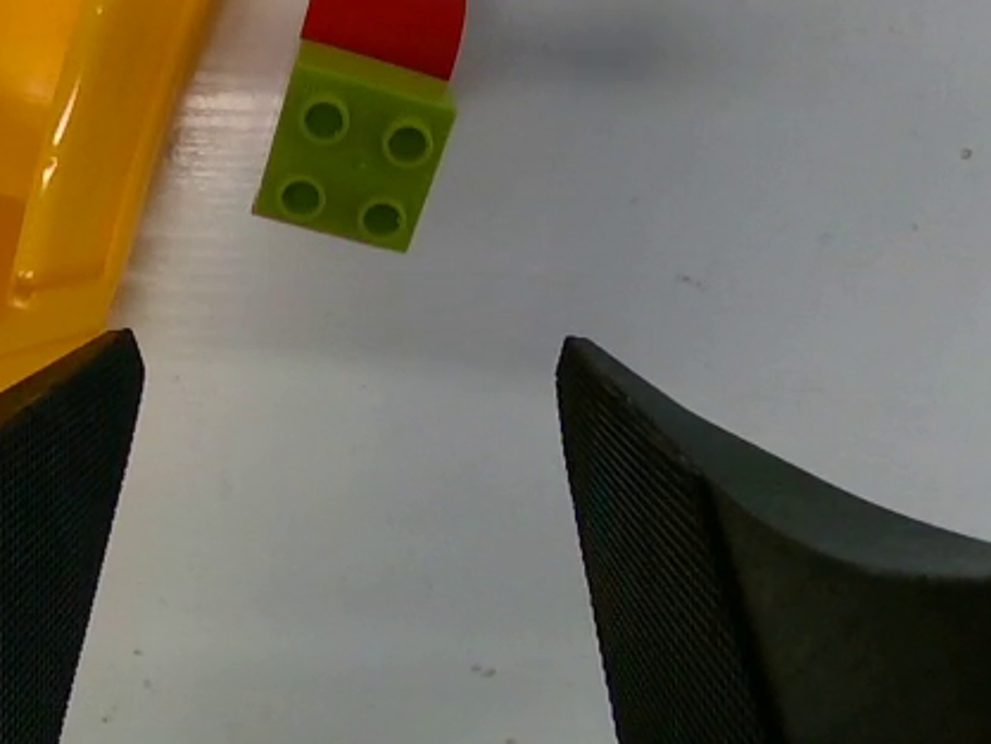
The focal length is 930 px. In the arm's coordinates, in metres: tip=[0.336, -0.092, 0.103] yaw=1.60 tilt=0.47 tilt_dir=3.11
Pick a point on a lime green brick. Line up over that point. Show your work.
Lime green brick: pixel (362, 136)
Where the gripper would land: (347, 252)
Gap right in the image ≈ 0.004 m
Gap up in the image ≈ 0.023 m
Image right, in the arm's axes = (cos(yaw), sin(yaw)) = (cos(1.60), sin(1.60)) = (-0.029, 1.000)
Image up, in the arm's axes = (-sin(yaw), cos(yaw)) = (-1.000, -0.029)
Move = gap right × image right + gap up × image up = 0.004 × (-0.029, 1.000) + 0.023 × (-1.000, -0.029) = (-0.023, 0.003) m
New position = tip + move = (0.336, -0.092) + (-0.023, 0.003) = (0.313, -0.089) m
Length of the move = √((-0.023)² + 0.003²) = 0.023 m
Lined up to begin with (within 0.02 m)? 0.023 ≥ 0.02, so no
